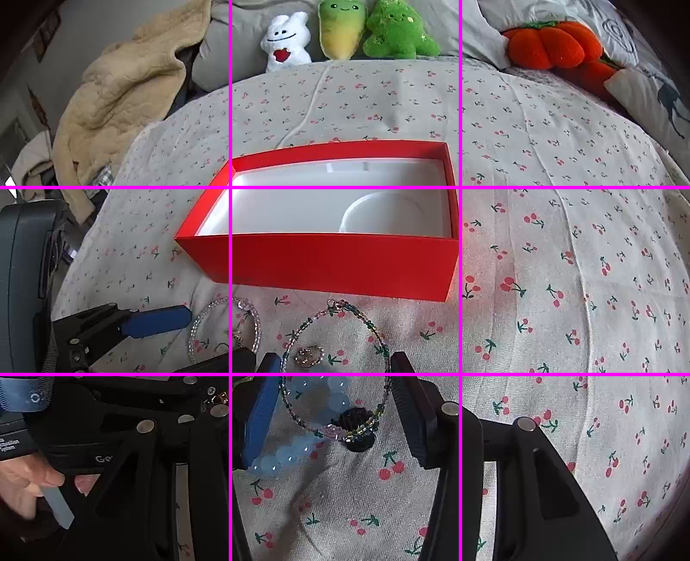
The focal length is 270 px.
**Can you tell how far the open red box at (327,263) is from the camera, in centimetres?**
14.7 cm

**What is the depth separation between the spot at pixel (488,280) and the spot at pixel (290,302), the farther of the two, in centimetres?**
2.6 cm

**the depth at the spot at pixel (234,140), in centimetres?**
32.3 cm

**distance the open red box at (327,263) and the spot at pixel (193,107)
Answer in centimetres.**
57.1 cm

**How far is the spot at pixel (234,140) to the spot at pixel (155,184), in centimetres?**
16.0 cm

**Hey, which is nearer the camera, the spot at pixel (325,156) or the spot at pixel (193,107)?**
the spot at pixel (325,156)

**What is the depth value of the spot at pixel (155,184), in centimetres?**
34.0 cm

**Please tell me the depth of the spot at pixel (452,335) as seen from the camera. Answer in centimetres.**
14.1 cm

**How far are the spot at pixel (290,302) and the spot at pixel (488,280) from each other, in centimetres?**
13.4 cm

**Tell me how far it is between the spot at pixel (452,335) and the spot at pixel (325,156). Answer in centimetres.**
15.5 cm

